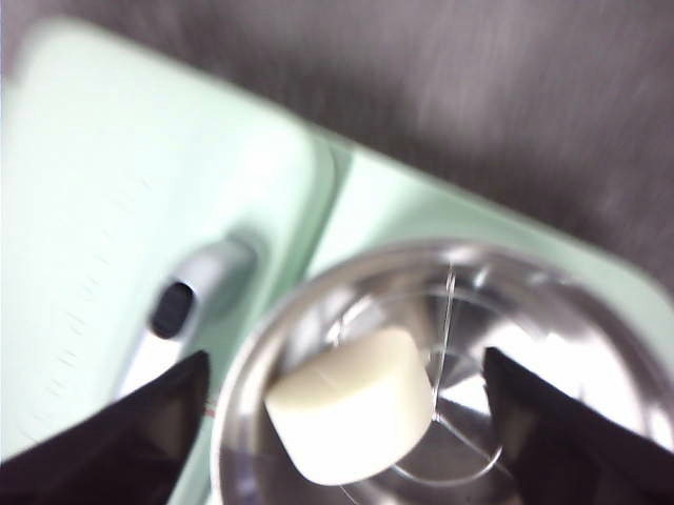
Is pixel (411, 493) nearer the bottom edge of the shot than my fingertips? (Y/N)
Y
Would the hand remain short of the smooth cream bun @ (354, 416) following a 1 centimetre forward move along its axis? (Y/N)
Y
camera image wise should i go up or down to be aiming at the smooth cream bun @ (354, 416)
down
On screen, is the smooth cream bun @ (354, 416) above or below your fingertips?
below
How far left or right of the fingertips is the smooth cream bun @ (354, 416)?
right by 0.2 centimetres
